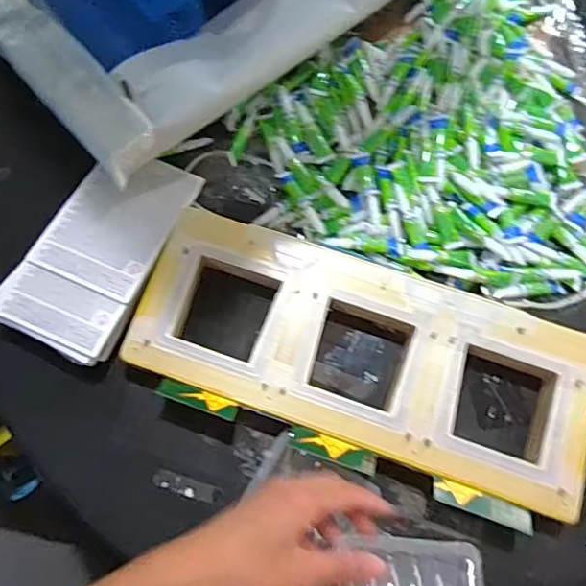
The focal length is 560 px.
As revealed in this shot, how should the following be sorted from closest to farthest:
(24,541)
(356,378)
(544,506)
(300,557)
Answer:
(300,557)
(544,506)
(356,378)
(24,541)

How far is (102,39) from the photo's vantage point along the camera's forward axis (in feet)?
1.76

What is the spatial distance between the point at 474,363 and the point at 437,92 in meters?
0.30

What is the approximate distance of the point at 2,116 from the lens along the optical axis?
0.62 meters

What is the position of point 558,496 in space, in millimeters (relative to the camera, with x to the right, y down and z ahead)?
(226, 172, 505)

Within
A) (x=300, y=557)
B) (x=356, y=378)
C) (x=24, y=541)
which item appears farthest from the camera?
(x=24, y=541)

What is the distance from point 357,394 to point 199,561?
0.825 feet

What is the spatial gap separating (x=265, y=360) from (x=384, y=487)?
163 mm

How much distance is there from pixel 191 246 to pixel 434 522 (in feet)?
1.12

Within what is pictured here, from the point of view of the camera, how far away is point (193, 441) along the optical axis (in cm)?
54.6

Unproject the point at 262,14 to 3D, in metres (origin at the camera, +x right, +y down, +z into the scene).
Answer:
(-0.032, -0.295, 0.569)

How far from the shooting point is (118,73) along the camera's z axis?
1.766 ft

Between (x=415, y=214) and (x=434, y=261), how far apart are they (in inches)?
2.07

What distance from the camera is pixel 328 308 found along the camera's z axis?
545mm

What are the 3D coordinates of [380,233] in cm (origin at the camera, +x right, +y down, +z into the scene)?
(9.1, -6.4, 58.8)

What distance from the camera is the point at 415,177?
1.943 feet

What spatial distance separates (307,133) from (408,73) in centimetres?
13.7

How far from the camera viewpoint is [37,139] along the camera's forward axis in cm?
62.8

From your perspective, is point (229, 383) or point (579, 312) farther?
point (579, 312)

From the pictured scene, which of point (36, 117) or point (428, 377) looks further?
point (36, 117)

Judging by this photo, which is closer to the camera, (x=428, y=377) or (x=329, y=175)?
(x=428, y=377)

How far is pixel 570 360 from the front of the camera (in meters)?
0.54

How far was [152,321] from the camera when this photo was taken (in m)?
0.53
